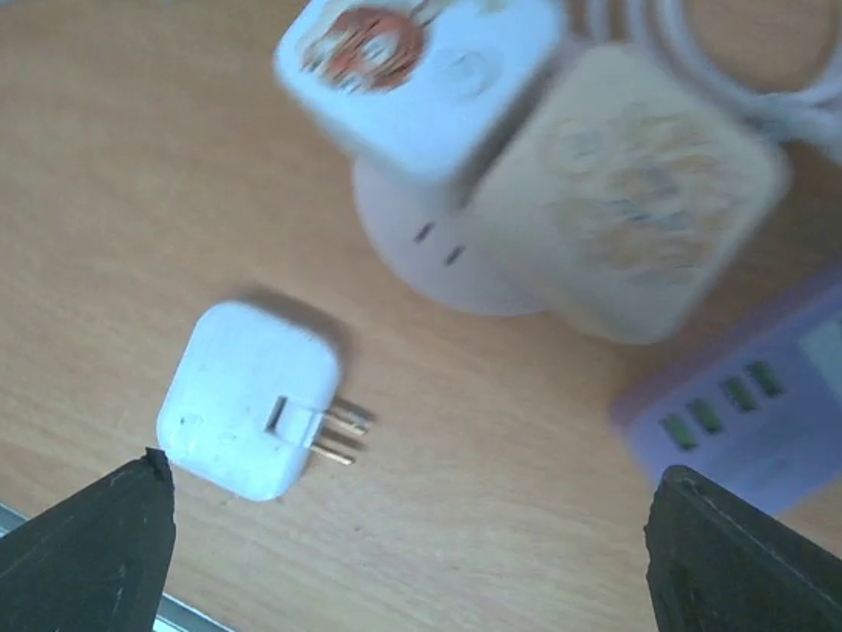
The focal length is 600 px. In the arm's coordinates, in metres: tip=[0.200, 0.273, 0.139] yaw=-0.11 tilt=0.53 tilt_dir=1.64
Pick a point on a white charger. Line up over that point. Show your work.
White charger: pixel (248, 406)
Where the gripper would land: (446, 399)
Error right in the picture ≈ -0.071 m
Error up in the picture ≈ -0.002 m
Picture right, in the arm's axes = (cos(yaw), sin(yaw)) = (cos(-0.11), sin(-0.11)) = (0.994, -0.110)
Picture up, in the arm's axes = (-sin(yaw), cos(yaw)) = (0.110, 0.994)
Move = error right × picture right + error up × picture up = -0.071 × (0.994, -0.110) + (-0.002) × (0.110, 0.994) = (-0.071, 0.006) m
Goal = tip + move = (0.200, 0.273) + (-0.071, 0.006) = (0.129, 0.279) m
Distance to move = √((-0.071)² + 0.006²) = 0.071 m
Lined up to begin with (within 0.02 m)? 0.071 ≥ 0.02, so no
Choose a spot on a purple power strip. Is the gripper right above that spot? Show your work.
Purple power strip: pixel (789, 401)
Where the gripper would land: (446, 399)
Error right in the picture ≈ 0.108 m
Error up in the picture ≈ 0.005 m
Picture right, in the arm's axes = (cos(yaw), sin(yaw)) = (cos(-0.11), sin(-0.11)) = (0.994, -0.110)
Picture up, in the arm's axes = (-sin(yaw), cos(yaw)) = (0.110, 0.994)
Move = error right × picture right + error up × picture up = 0.108 × (0.994, -0.110) + 0.005 × (0.110, 0.994) = (0.108, -0.007) m
Goal = tip + move = (0.200, 0.273) + (0.108, -0.007) = (0.308, 0.266) m
Distance to move = √(0.108² + (-0.007)²) = 0.108 m
Lined up (within 0.02 m)? 0.108 ≥ 0.02, so no
